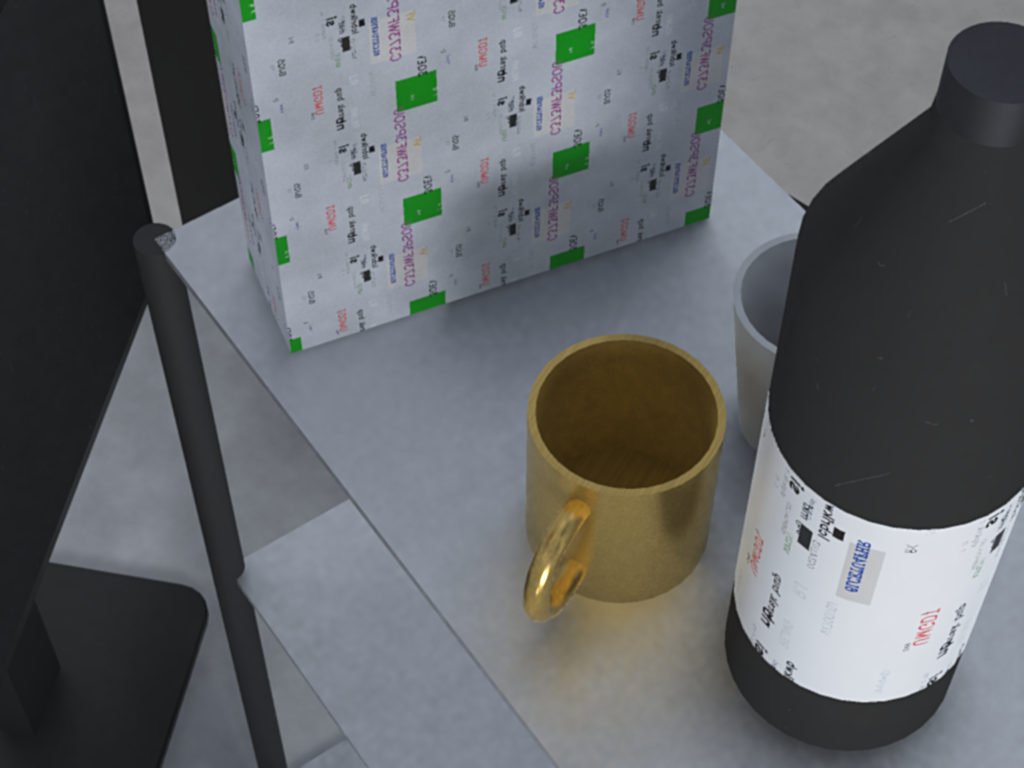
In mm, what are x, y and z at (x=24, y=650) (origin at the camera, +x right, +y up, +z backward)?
(-325, -178, -1296)

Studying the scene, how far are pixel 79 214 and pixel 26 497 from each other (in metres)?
0.18

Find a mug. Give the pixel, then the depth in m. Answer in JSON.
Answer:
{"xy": [623, 441], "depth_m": 0.795}

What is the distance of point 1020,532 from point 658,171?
0.704ft

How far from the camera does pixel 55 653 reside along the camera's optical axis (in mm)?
1361

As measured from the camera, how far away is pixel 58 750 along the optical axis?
1339 mm

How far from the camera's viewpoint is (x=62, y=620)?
1399mm

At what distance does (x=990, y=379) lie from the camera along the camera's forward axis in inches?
21.12

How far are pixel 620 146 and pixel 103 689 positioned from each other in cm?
71.8

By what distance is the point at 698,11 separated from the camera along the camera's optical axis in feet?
2.52

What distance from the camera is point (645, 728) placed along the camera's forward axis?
28.70 inches

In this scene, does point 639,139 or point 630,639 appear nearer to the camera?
point 630,639

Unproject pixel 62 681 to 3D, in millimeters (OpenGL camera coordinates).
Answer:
(-317, -210, -1370)

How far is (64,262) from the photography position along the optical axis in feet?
4.03

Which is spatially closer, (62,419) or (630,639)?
(630,639)

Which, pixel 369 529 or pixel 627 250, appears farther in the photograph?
pixel 369 529

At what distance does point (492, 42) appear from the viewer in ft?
2.41

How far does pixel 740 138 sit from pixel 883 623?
7.302 ft
